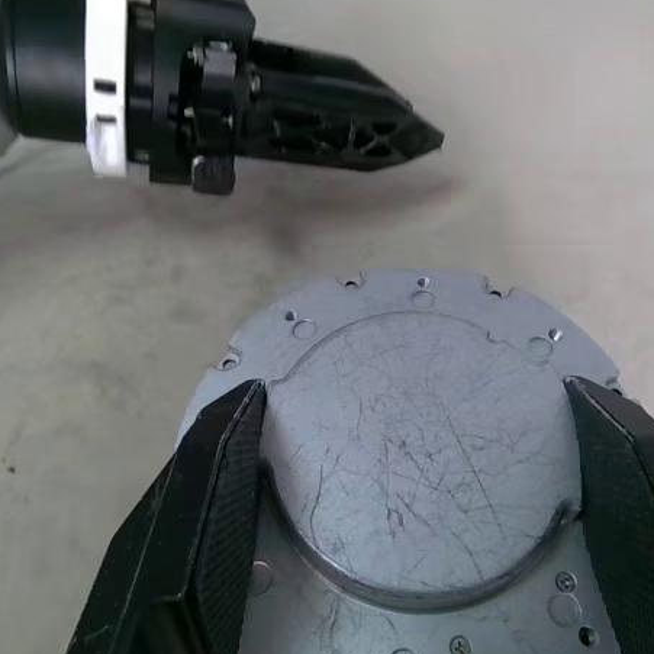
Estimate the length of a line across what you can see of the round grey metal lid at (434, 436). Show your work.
Real span ~ 6.8 cm
Opposite edges: (275, 304), (548, 531)
Span in the image = sqrt((548 - 275)**2 + (531 - 304)**2) = 355 px
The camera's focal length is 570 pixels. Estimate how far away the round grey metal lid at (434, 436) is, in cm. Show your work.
Distance = focal length * real span / span in the image = 570 * 6.8 / 355 = 10.9 cm
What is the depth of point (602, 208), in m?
0.224
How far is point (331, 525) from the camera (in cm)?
9.1
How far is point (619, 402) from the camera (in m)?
0.095
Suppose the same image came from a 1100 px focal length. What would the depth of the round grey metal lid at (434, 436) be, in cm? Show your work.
Distance = focal length * real span / span in the image = 1100 * 6.8 / 355 = 21.1 cm
